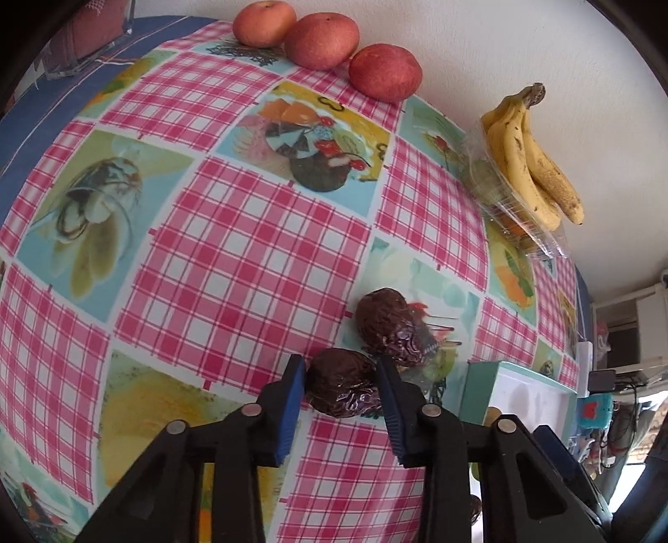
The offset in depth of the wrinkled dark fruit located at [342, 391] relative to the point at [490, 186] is -0.083 m.
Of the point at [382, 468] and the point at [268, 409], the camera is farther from the point at [382, 468].
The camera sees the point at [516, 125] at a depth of 0.155 m.
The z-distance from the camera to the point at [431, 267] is 0.182 m.
